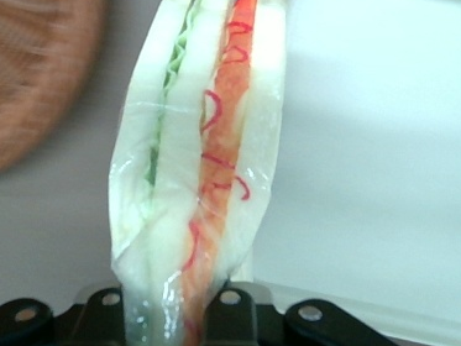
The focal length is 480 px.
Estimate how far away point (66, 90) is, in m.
0.313
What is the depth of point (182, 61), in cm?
14.8
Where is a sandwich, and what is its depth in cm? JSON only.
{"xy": [199, 161], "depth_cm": 13.1}
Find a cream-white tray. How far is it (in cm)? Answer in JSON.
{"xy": [440, 174], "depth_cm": 35.3}
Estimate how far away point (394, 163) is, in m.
0.355
